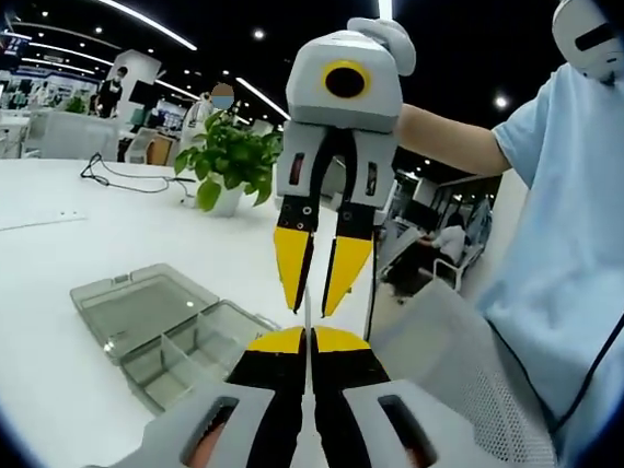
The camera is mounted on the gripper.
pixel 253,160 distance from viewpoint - 24.9 in
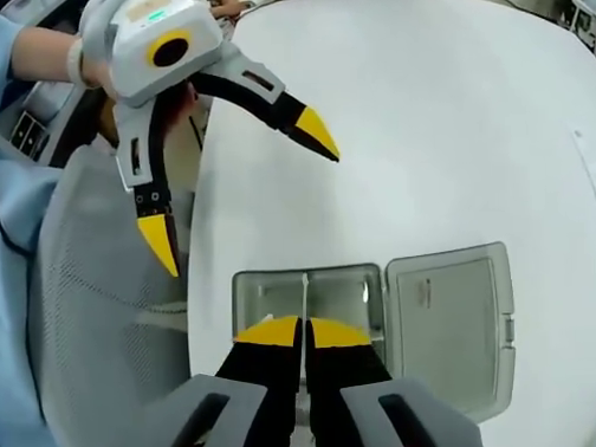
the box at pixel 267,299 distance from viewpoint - 8.9 in
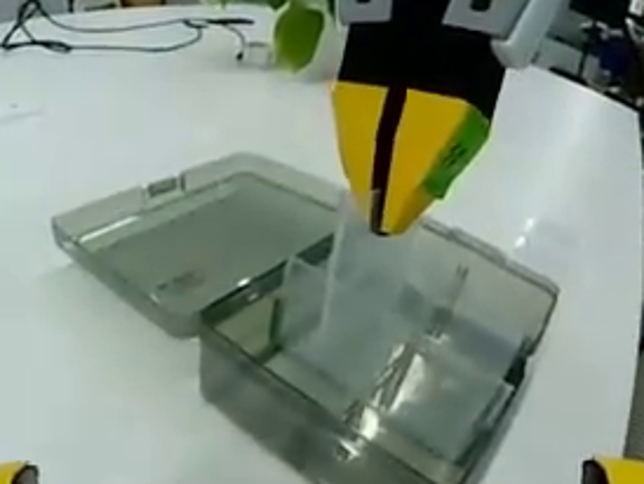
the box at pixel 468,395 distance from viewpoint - 9.5 in
